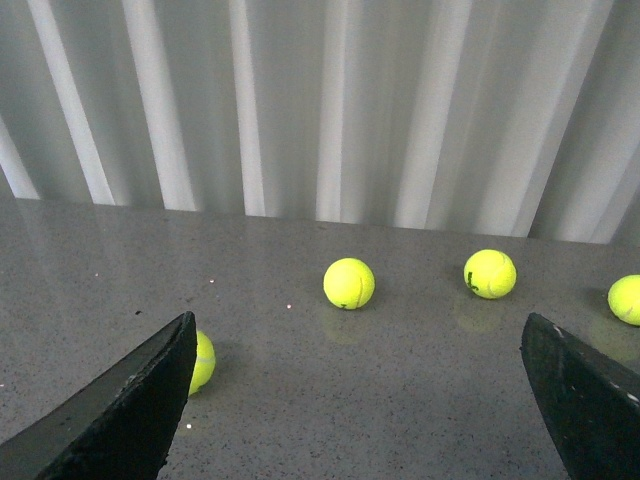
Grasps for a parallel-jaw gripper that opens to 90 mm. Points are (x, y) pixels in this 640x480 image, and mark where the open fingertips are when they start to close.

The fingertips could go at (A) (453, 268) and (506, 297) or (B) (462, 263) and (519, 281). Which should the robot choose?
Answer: B

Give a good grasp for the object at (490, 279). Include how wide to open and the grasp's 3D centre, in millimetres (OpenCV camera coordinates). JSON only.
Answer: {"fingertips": [[461, 274], [518, 276]], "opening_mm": 86, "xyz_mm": [248, 43, 580]}

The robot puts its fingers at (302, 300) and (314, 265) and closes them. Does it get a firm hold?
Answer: No

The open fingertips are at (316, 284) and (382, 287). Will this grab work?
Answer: Yes

